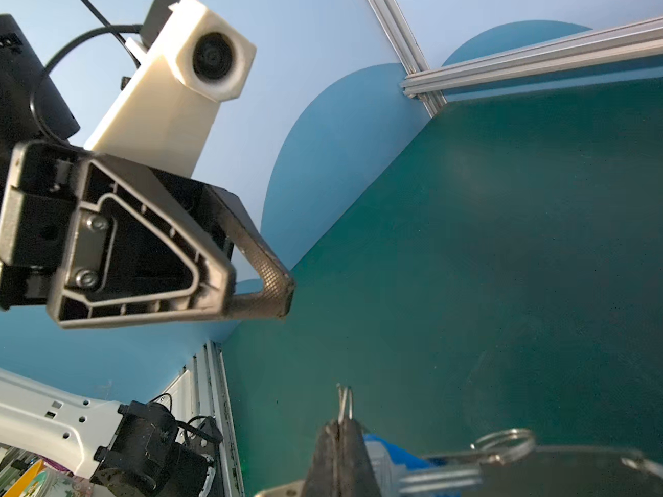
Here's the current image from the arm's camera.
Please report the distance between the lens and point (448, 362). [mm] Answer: 367
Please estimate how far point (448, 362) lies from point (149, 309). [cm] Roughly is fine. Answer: 32
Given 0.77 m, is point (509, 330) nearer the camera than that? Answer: Yes
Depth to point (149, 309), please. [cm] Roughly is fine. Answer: 13
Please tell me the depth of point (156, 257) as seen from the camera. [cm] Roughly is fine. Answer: 14
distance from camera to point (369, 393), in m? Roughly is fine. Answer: 0.41
